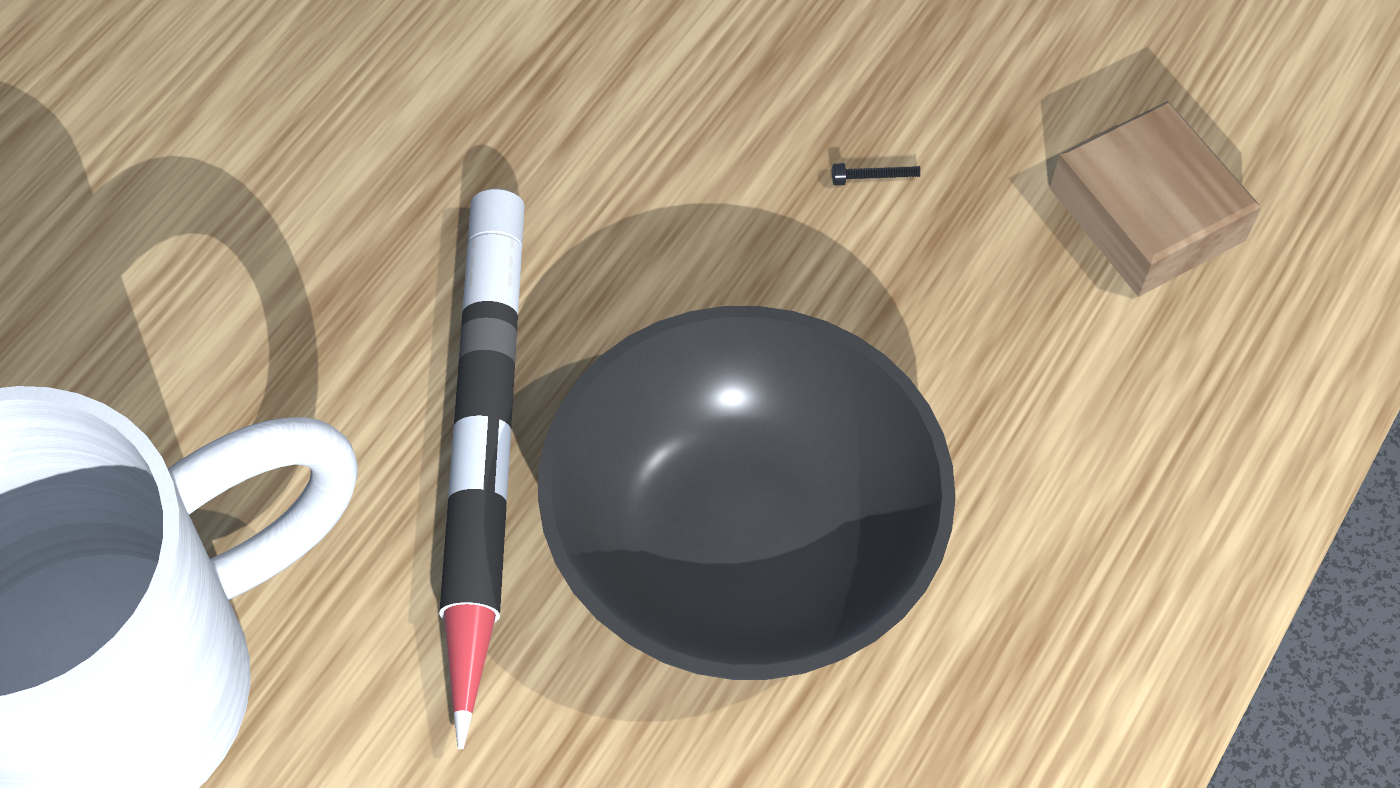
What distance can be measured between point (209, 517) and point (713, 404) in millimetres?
121

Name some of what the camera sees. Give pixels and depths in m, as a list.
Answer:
- bolt (870,173): 0.511 m
- block (1154,197): 0.492 m

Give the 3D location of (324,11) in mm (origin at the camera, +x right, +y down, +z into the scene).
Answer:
(-102, -104, 539)

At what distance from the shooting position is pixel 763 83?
0.530 metres

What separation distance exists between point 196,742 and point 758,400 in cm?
15.0

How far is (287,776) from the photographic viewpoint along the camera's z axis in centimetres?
43.3

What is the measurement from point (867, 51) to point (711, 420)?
12.6cm

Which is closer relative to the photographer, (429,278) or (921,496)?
(921,496)

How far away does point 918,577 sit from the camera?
0.428 meters

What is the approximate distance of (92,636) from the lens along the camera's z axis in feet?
1.456

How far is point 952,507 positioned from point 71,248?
0.760 ft

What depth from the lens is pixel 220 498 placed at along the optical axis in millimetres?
466

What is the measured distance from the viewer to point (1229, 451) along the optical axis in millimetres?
477

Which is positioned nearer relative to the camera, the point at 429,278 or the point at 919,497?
the point at 919,497

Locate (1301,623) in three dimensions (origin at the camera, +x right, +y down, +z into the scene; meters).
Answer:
(0.344, 0.131, 1.135)

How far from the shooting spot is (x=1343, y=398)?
48.5 cm

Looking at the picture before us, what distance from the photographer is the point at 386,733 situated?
43.8cm
